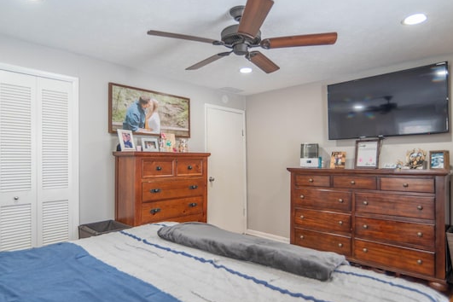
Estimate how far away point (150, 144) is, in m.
3.38
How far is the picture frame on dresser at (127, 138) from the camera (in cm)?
312.7
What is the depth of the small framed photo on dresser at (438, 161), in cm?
287.3
